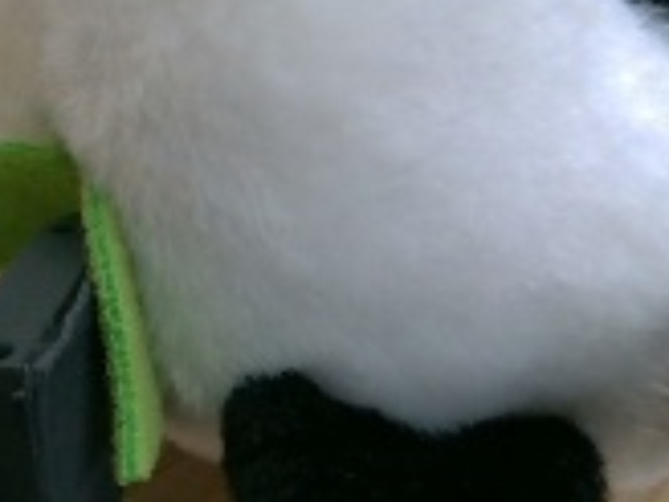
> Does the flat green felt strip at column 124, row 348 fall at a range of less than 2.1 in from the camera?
No.
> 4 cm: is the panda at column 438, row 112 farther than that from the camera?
Yes.
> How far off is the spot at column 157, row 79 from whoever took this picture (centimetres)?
8.3 cm.
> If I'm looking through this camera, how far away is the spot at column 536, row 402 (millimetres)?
88 mm.
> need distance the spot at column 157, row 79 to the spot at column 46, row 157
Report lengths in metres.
0.013 m.
